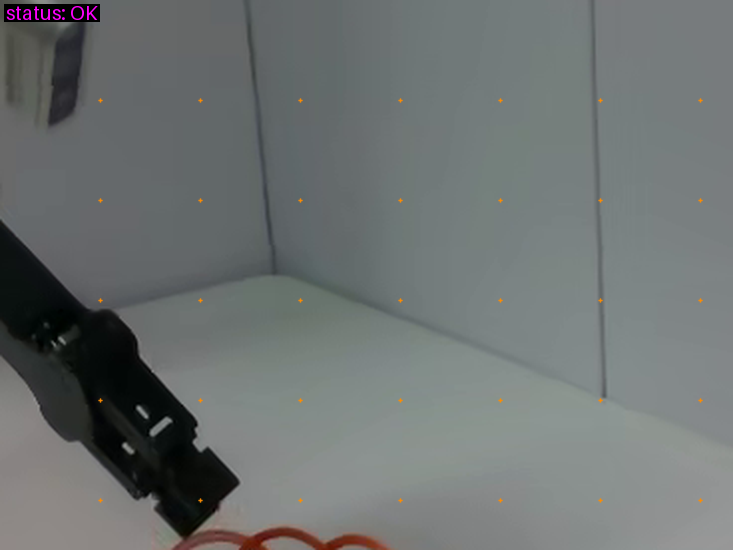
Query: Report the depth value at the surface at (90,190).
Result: 35.1 inches, roughly.
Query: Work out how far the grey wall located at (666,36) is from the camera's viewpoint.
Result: 22.0 inches, roughly.
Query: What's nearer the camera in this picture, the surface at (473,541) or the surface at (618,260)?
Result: Going with the surface at (473,541).
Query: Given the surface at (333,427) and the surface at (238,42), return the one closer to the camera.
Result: Closer: the surface at (333,427)
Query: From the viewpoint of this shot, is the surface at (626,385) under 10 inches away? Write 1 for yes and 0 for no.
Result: 0
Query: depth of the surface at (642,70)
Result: Approximately 22.8 inches.
